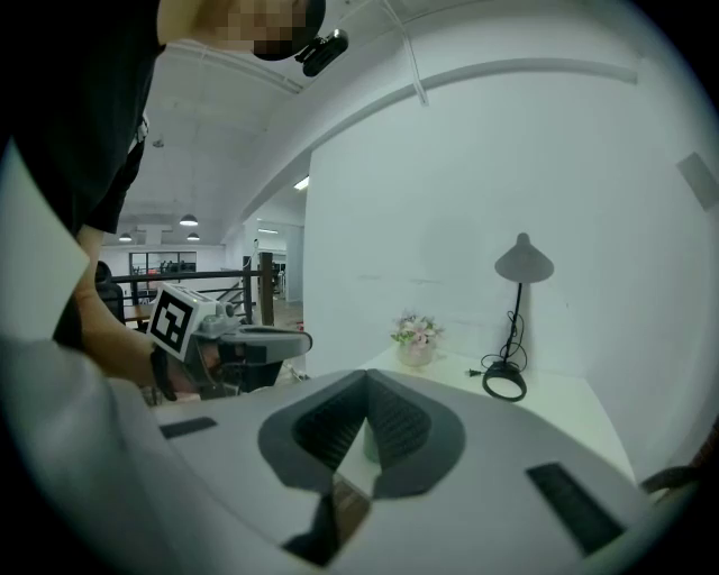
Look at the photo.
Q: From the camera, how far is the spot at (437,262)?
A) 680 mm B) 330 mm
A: A
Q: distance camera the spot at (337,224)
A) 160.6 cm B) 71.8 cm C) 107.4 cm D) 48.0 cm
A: C
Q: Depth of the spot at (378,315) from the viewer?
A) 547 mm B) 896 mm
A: B
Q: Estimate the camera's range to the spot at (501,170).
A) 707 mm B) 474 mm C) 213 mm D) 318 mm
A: B
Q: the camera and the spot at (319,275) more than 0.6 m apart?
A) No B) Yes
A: B
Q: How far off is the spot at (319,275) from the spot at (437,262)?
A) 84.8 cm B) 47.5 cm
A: A
